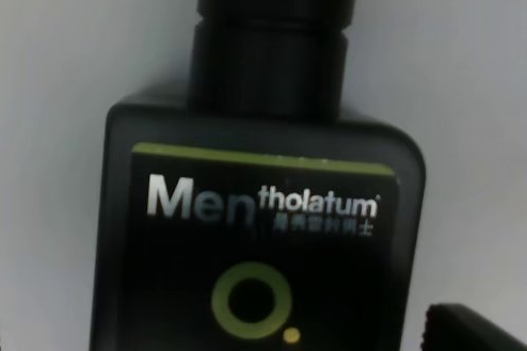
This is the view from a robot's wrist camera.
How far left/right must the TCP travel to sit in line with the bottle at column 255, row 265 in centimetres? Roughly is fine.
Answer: 1 cm right
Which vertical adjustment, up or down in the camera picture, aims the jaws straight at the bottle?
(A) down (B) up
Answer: B
